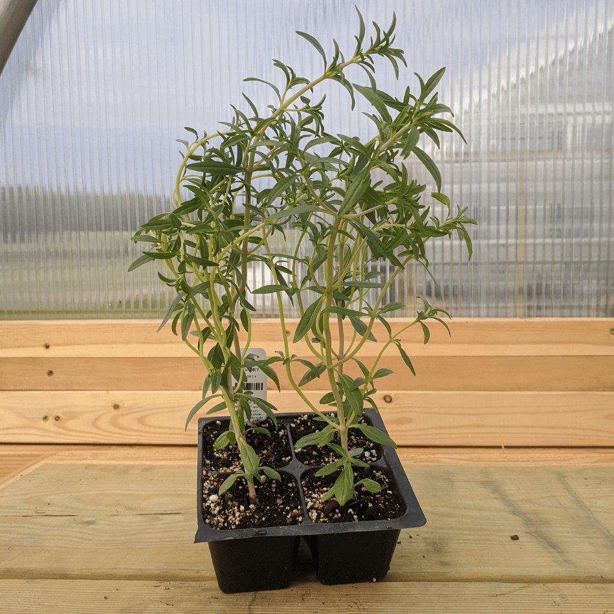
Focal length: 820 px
Looking at the picture, what's the actual width of the potted seedling? (Unit: cm) Reply in plain English.
Maybe 20 cm.
Not the pixel distance, the real one: how far is the white label tag at pixel <256, 385> from the potted seedling at pixel <309, 277>? (Unit: cm) Reply in plain English.
About 15 cm, straight-line.
Depth to the narrow green leaf at pixel <215, 167>, please. (Unit: cm) Reply in plain English.
The camera is 48 cm from the narrow green leaf at pixel <215, 167>.
Of the two, the potted seedling and the white label tag, which is closest to the camera? Reply in plain English.
Closer: the potted seedling
